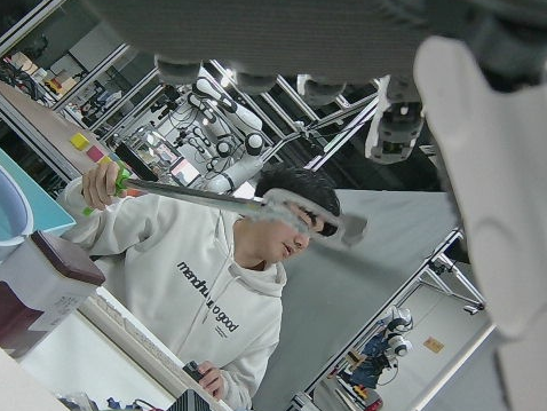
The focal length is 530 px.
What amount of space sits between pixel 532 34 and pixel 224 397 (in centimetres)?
105.2

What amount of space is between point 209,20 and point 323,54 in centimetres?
2.0

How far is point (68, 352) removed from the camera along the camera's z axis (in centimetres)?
70.4

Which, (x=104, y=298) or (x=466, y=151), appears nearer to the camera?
(x=466, y=151)

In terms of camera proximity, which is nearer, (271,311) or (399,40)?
(399,40)

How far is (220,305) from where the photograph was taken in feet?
4.016

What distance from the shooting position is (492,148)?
0.227 feet

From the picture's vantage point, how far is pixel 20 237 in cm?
51.8

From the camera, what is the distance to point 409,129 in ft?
0.565

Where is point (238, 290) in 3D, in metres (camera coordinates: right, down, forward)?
(-0.082, 0.200, 1.248)

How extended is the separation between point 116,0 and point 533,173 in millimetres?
65

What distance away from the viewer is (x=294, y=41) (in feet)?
0.286

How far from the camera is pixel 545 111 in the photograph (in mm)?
66

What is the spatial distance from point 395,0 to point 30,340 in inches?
22.29

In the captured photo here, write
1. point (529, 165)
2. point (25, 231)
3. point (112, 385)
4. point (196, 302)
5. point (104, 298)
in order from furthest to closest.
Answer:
point (196, 302), point (104, 298), point (112, 385), point (25, 231), point (529, 165)

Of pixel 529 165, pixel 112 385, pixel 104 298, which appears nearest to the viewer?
pixel 529 165

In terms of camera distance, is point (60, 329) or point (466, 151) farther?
point (60, 329)

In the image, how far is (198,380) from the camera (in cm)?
98.6

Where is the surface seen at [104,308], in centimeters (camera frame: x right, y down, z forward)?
(-28.3, 17.3, 88.8)

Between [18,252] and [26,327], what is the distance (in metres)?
0.076

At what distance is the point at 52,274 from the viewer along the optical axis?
1.632ft

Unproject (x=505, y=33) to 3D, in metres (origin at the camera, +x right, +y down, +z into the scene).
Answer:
(0.029, -0.022, 0.067)

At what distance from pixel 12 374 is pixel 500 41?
406mm
